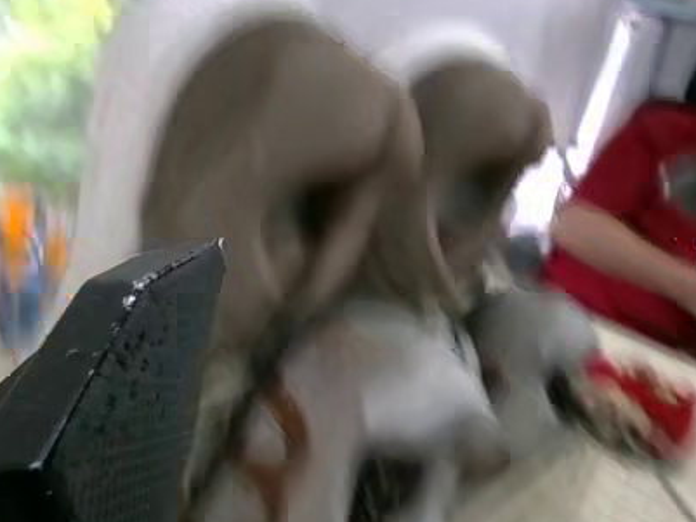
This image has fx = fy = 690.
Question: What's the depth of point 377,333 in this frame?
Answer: about 212 millimetres

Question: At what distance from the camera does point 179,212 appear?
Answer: about 199 millimetres

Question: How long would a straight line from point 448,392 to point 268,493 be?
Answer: about 61 millimetres

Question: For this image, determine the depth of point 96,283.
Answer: about 80 millimetres

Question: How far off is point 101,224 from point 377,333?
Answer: about 90 millimetres

